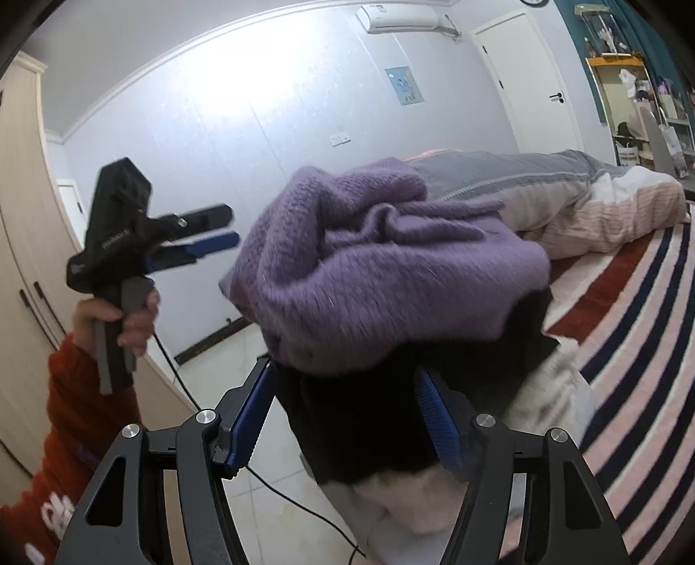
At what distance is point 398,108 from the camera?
2088 mm

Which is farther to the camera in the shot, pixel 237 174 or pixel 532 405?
pixel 237 174

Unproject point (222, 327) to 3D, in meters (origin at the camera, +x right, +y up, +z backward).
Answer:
(-1.095, -0.387, -2.186)

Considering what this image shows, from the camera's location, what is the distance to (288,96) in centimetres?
180.2

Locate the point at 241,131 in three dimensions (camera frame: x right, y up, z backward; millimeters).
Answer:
(-822, 1192, -1779)

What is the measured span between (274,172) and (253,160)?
0.637ft

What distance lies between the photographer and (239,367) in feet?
5.695

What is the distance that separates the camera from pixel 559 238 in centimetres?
45.7

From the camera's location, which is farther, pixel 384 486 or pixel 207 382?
pixel 207 382

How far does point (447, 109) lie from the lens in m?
2.219

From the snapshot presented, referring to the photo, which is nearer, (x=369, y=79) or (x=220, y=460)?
(x=220, y=460)

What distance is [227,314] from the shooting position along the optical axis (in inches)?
85.65

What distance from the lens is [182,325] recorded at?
206.7cm

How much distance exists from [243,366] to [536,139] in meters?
3.698

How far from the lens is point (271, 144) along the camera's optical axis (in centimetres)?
188.0

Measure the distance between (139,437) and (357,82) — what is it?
260.4 cm

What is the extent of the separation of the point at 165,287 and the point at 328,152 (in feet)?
5.789

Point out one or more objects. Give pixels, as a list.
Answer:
- black garment (371,416)
- sweater (384,270)
- cable (304,508)
- striped bed sheet (636,332)
